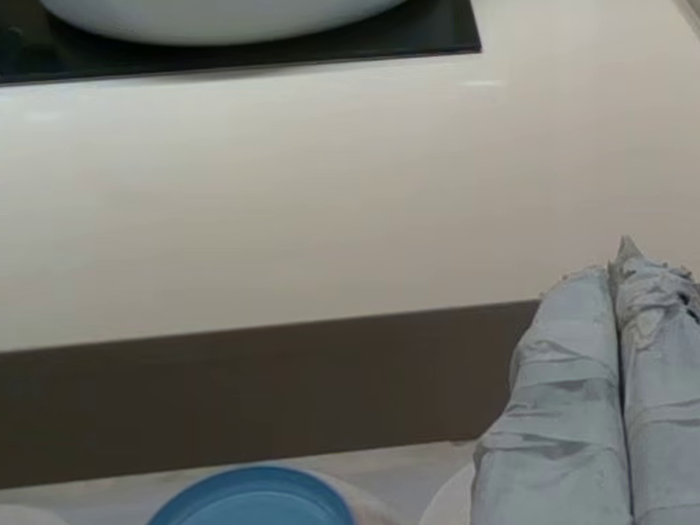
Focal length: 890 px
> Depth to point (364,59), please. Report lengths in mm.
From where the picture was taken, point (364,59) is about 625 mm away.
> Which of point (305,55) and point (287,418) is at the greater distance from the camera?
Between point (287,418) and point (305,55), the one that lies farther from the camera is point (305,55).
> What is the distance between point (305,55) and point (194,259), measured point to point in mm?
Point (305,55) and point (194,259) are 232 mm apart.
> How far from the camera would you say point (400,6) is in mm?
From the look of it, point (400,6) is 687 mm from the camera.
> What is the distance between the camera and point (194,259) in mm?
Point (194,259) is at a depth of 458 mm.
